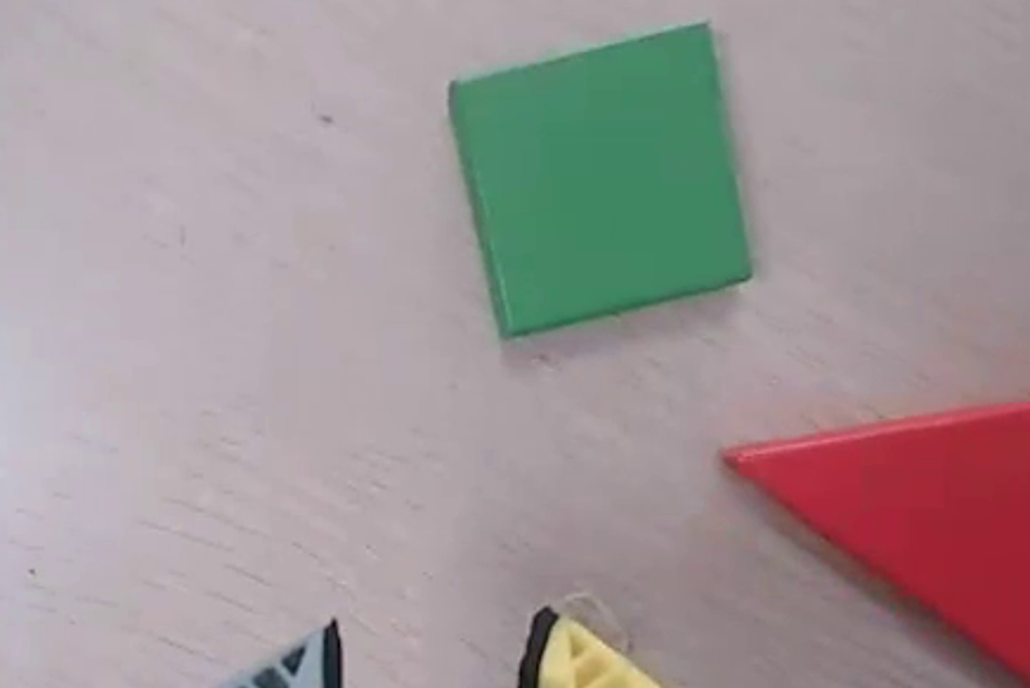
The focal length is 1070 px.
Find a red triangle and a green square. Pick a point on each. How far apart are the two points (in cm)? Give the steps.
Red triangle: at (1012, 537), depth: about 15.9 cm
Green square: at (598, 173), depth: about 15.0 cm
Gap across the image: about 8.1 cm
Depth gap = 15.9 - 15.0 = 0.9 cm
Straight-line distance = sqrt(gap across the image^2 + depth gap^2) = sqrt(8.1^2 + 0.9^2) = 8.1 cm
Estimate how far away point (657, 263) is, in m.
0.152
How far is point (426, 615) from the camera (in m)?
0.163
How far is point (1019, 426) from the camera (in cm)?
15.6
